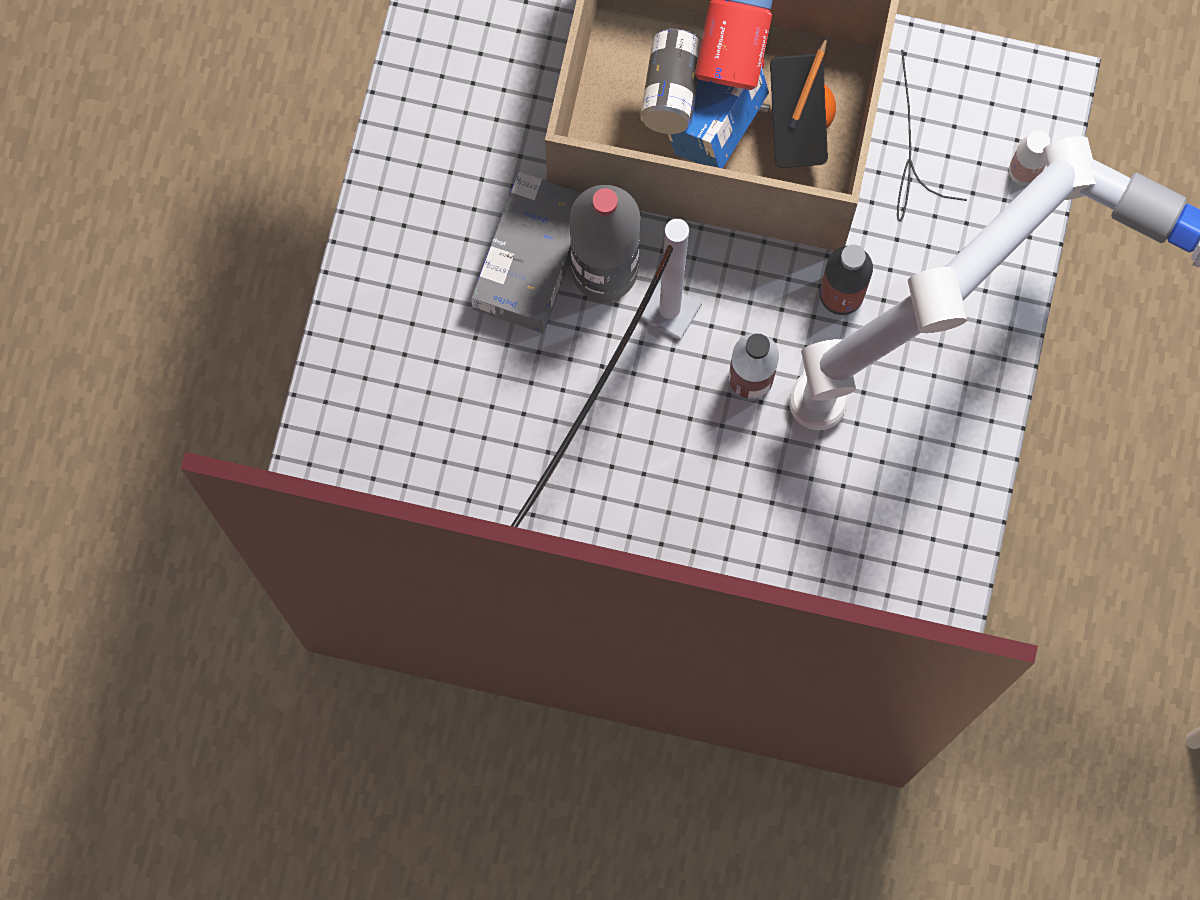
Question: closer one? pixel column 10, row 137 / the bottle at pixel column 604, row 242
Answer in a sentence.
Answer: Looking at pixel column 10, row 137 and the bottle at pixel column 604, row 242, the camera sits closer to the bottle at pixel column 604, row 242.

Question: How far does the camera sit from the can at pixel column 671, row 81 (metres)? Answer in a sentence.
Answer: Seen from the camera, the can at pixel column 671, row 81 lies at a depth of 3.68 meters.

Question: Tell me the distance between the camera and the pencil at pixel column 808, row 85. [metres] Answer in a sentence.
Answer: The depth at the pencil at pixel column 808, row 85 is 3.76 meters.

Question: Is pixel column 772, row 141 in excess of 3 meters from the lens?
Answer: Yes.

Question: what's the real distance the pencil at pixel column 808, row 85 to pixel column 10, row 137
[metres] Answer in a sentence.
Answer: The Euclidean distance from the pencil at pixel column 808, row 85 to pixel column 10, row 137 measures 1.64 meters.

Question: What's the distance to pixel column 544, row 286 from the camera position (metres)? Answer in a sentence.
Answer: The range from the camera to pixel column 544, row 286 is 3.77 meters.

Question: Is pixel column 477, row 60 less than 2.7 meters out from the lens?
Answer: No.

Question: Please report the distance between the lens and pixel column 600, row 7. [metres] Answer in a sentence.
Answer: From the lens, pixel column 600, row 7 is about 3.91 meters away.

